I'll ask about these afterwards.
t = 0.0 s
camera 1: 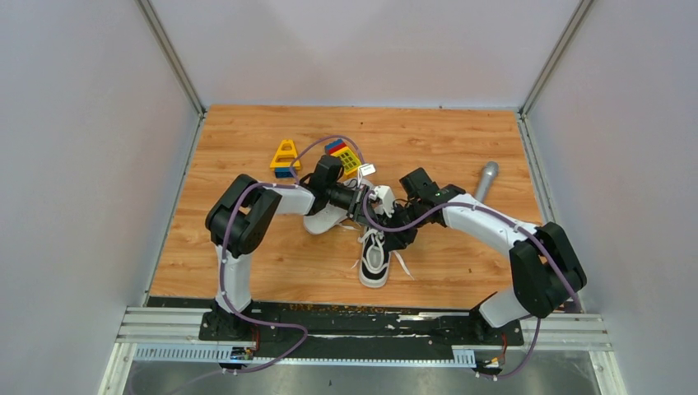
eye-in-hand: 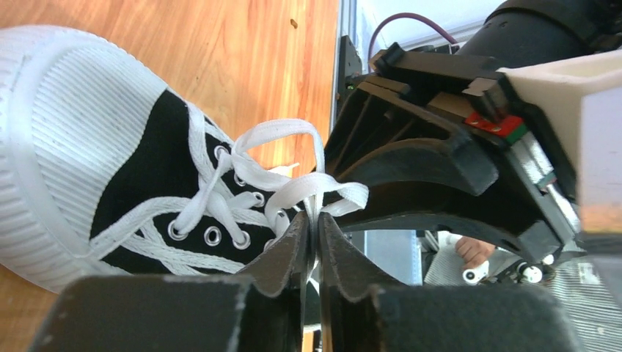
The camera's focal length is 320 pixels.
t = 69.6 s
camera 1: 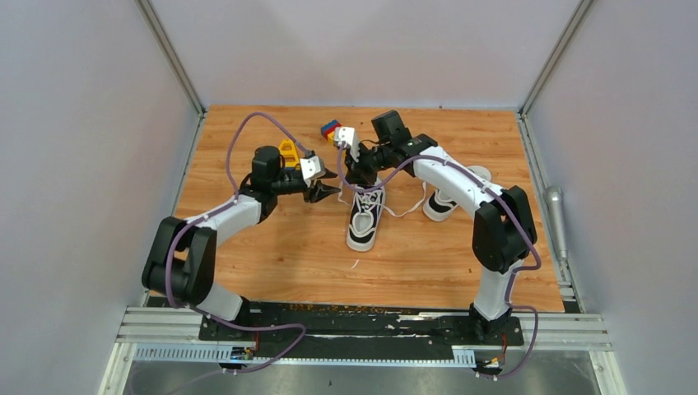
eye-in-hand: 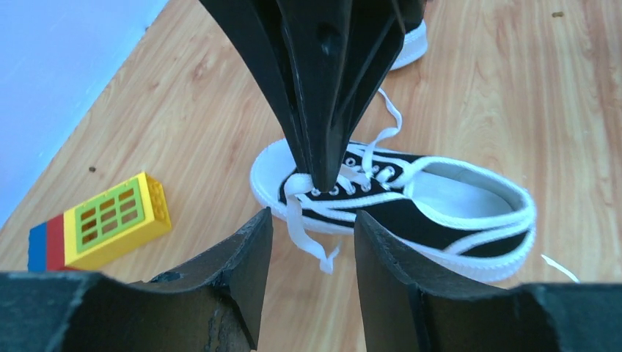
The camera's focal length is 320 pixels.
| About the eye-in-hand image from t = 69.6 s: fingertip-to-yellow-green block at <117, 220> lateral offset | Left: 8 inches |
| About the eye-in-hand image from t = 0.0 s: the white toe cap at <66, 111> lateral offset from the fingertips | Left: 3 inches |
